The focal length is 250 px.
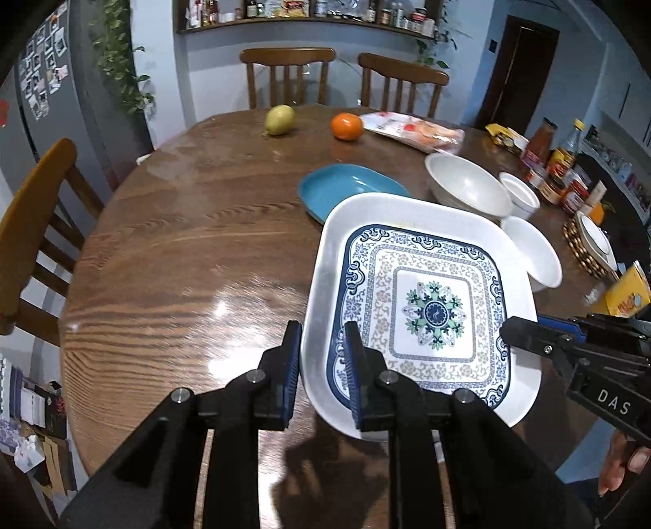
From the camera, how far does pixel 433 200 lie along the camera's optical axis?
35.0 centimetres

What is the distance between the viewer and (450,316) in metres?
0.14

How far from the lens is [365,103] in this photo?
949 millimetres

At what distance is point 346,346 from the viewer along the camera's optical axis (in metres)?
0.10

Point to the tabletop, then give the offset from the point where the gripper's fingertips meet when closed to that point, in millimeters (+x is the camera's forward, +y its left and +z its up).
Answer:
(183, 261), offset (117, 161, 40)

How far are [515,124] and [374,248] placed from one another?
12.149 ft

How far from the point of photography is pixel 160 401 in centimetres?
15.8

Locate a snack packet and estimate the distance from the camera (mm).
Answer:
(413, 131), 421 mm

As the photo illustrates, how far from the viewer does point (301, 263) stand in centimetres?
25.8

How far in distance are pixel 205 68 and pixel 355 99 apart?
35.24 inches

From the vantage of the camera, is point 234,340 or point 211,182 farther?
point 211,182

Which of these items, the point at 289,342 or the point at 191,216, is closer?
the point at 289,342

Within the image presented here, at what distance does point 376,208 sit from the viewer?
0.17m

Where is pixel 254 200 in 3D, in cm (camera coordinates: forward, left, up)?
(31.4, 9.7, 8.7)

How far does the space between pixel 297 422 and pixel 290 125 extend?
1.533 feet

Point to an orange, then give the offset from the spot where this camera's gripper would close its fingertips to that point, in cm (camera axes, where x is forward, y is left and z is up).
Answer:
[346, 126], offset (27.4, -3.6, 28.8)

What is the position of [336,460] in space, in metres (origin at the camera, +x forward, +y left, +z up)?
(0.150, -0.007, -0.151)

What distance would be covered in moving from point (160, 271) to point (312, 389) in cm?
22.8

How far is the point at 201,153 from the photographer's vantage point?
38.9cm

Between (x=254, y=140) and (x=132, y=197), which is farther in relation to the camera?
(x=254, y=140)

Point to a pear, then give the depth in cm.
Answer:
(279,119), 40.0 cm
